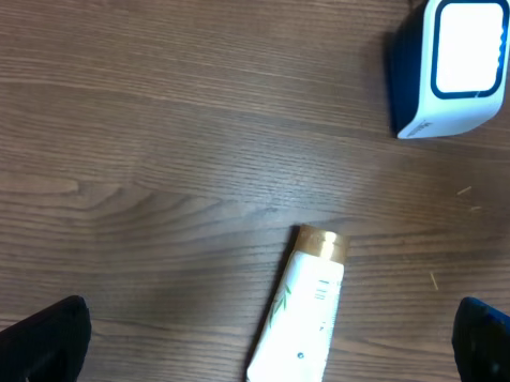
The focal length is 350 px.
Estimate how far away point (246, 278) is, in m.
0.337
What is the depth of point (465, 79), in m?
0.312
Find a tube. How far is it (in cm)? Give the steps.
Position in the image: (293, 348)
Edges: (272, 303), (335, 318)
Size in the image = √((335 - 272)² + (318 - 303)²) = 65 px
Real size ≈ 5.9 cm
Depth = focal length · real size / size in the image = 350 · 5.9 / 65 = 31.8 cm
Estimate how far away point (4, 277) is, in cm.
30.5
